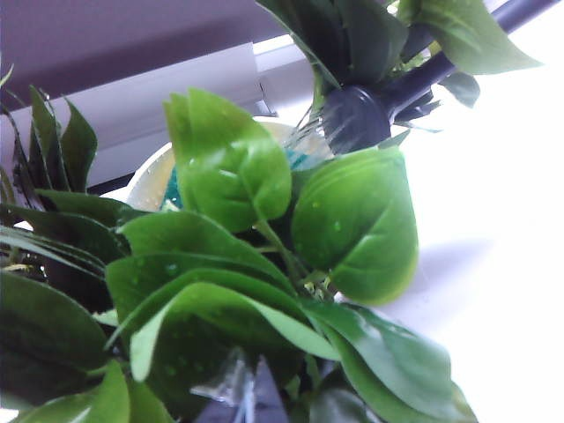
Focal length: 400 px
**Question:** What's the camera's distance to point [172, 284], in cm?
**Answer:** ~10.2 cm

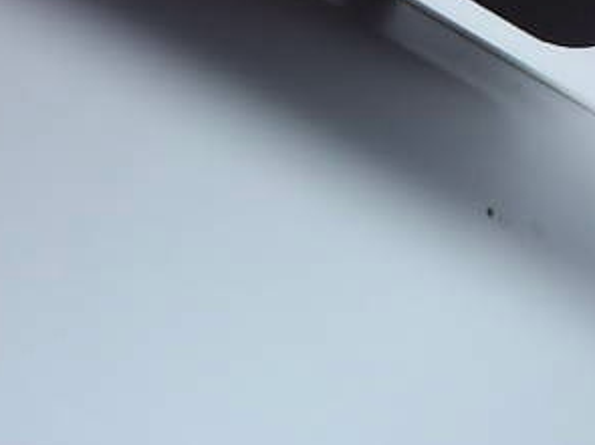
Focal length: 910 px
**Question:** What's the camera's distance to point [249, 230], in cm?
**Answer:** ~29.7 cm

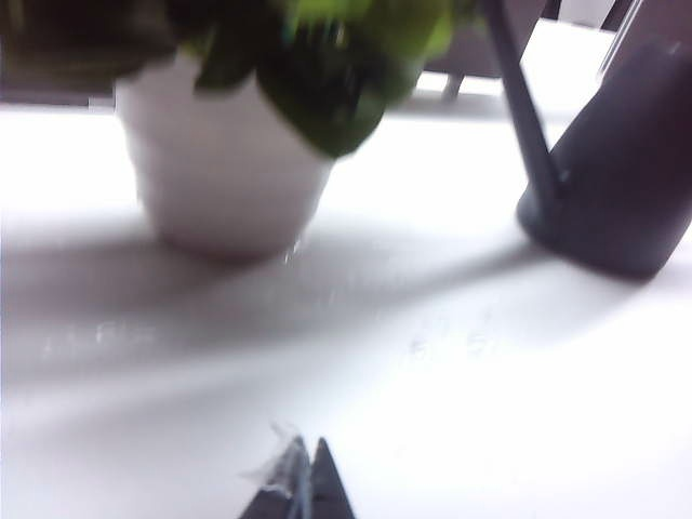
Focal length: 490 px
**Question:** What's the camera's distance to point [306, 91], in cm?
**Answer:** ~18.4 cm

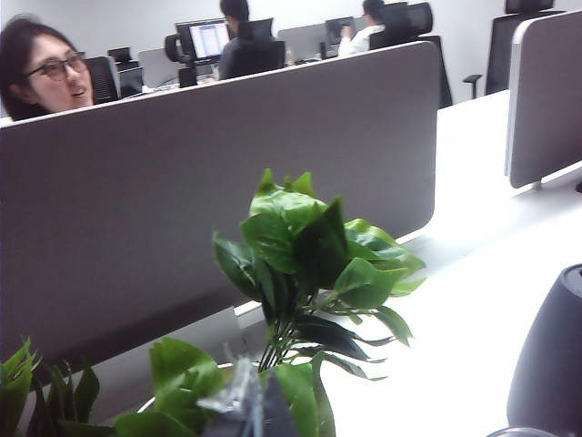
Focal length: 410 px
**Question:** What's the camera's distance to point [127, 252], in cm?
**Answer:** ~50.5 cm

